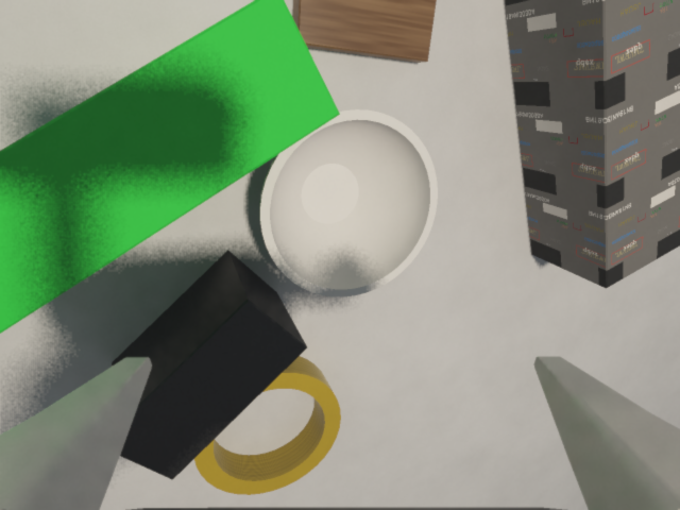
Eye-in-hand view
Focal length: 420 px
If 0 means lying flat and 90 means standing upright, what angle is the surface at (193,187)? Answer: 0°
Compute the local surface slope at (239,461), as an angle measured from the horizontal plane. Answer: 90°
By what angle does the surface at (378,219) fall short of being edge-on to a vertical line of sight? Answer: 45°
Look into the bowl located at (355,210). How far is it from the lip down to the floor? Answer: 0.039 metres
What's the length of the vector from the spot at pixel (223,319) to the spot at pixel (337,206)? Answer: 0.106 metres
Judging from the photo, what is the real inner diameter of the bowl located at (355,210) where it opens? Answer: 0.093 metres
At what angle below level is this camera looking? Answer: 60°
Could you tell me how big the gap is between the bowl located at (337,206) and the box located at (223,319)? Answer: 0.017 metres
